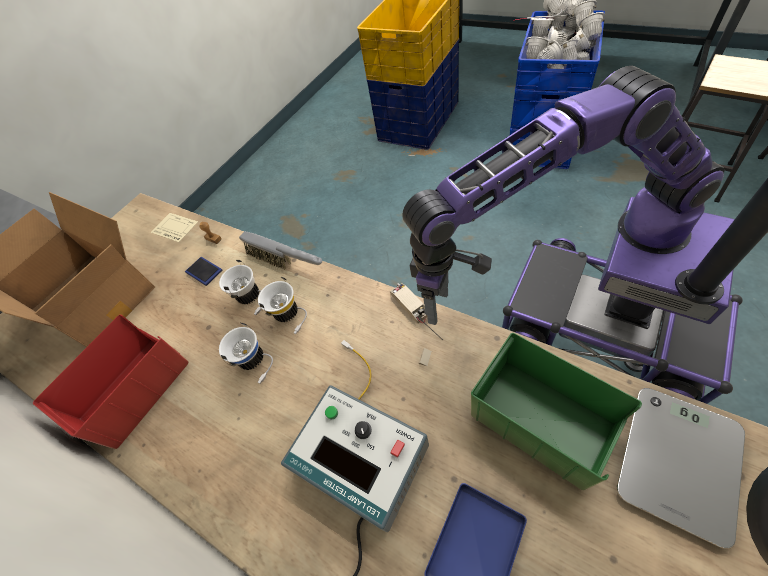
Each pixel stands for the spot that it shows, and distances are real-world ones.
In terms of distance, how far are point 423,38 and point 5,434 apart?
2.369 metres

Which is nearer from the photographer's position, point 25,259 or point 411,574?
point 411,574

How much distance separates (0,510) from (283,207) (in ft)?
7.634

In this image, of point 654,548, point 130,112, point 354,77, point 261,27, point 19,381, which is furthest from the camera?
point 354,77

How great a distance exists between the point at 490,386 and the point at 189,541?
24.44 inches

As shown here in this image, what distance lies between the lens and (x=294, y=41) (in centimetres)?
301.2

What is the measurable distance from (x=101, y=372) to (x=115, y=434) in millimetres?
165

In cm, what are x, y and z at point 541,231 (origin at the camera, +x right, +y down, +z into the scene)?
(85.9, -30.8, 219.5)

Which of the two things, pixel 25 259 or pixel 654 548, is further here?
pixel 25 259

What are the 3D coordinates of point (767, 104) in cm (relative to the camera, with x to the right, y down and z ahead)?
(166.8, -79.8, 175.1)

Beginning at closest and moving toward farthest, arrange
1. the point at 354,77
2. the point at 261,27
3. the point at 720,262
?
1. the point at 720,262
2. the point at 261,27
3. the point at 354,77

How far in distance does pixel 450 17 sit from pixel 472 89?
0.724m

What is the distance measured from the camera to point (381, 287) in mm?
1022

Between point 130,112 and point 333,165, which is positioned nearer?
point 130,112

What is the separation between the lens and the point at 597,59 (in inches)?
75.73

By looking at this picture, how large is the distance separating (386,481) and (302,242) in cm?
188.5

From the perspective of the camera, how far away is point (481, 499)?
0.721 metres

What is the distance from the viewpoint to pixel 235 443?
0.846m

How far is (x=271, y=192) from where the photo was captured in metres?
2.719

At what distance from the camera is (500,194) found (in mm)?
584

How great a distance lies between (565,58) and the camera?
2.040 metres

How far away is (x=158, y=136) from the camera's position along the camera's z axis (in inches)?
92.81

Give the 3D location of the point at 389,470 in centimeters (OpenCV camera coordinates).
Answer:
(1.0, 31.8, 70.2)
